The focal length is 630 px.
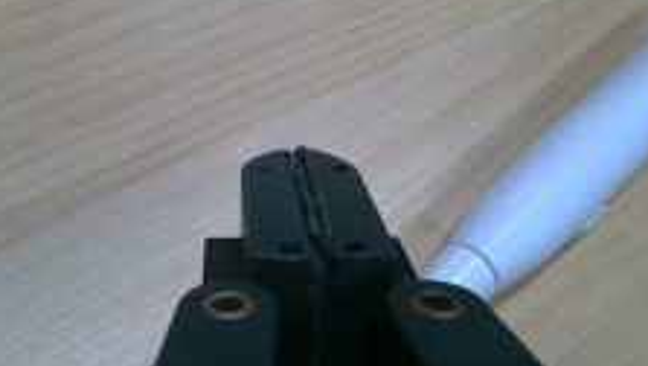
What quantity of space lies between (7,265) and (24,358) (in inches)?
0.89

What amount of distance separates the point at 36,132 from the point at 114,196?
0.092 feet

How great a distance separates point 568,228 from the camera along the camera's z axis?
176 millimetres

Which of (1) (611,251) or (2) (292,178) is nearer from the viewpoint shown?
(2) (292,178)

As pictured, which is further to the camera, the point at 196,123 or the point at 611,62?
the point at 611,62

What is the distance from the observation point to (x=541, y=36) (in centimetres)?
23.0

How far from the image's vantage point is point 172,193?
0.161m

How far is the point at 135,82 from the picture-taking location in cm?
17.3

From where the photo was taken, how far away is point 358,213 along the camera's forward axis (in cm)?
8.8

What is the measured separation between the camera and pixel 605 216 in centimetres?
19.9

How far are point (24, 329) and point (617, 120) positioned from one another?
0.166 m

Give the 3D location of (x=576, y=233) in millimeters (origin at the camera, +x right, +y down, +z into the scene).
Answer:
(66, 13, 181)

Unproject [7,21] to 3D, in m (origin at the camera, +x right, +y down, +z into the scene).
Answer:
(-0.092, -0.047, 0.170)

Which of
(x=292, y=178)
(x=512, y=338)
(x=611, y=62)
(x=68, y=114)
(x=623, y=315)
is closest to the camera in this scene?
(x=512, y=338)

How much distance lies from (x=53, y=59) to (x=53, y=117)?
0.064ft

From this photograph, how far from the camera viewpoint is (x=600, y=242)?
0.194 metres

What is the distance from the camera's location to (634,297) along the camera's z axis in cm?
18.8

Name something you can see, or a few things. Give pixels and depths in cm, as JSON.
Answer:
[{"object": "white electric toothbrush", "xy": [602, 143], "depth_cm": 18.5}]
